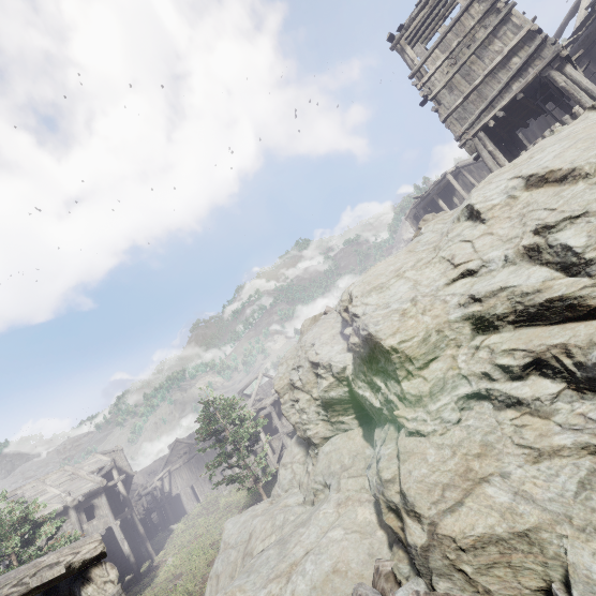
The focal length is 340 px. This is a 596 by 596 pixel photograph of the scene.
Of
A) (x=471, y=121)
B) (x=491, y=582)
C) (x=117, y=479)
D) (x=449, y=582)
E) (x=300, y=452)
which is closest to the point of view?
(x=491, y=582)

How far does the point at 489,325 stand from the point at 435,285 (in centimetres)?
129

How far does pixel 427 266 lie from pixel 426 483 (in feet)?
13.6

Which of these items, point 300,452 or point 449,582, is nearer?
point 449,582

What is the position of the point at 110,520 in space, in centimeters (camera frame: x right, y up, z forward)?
(-1397, -1668, 2549)

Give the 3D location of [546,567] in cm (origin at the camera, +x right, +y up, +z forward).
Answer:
(313, -340, 428)

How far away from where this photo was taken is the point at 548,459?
4.70 m

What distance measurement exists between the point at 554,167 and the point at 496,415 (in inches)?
165

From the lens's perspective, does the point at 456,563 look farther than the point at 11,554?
No

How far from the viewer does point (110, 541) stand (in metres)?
28.5

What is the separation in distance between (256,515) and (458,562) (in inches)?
422

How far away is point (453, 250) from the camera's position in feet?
22.4

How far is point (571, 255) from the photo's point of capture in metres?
4.92

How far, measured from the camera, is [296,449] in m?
15.1

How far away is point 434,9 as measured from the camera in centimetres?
1432

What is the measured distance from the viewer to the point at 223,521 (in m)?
25.6

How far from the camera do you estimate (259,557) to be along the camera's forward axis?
28.4ft

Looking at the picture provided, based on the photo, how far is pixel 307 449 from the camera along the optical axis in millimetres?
14430

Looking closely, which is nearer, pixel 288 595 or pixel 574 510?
pixel 574 510

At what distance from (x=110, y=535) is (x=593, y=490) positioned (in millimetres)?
35857

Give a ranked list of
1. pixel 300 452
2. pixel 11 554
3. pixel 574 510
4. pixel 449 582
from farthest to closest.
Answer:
pixel 11 554, pixel 300 452, pixel 449 582, pixel 574 510

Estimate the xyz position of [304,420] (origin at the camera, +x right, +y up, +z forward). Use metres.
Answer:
(0.26, -4.41, 12.21)

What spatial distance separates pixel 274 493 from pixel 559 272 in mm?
13861
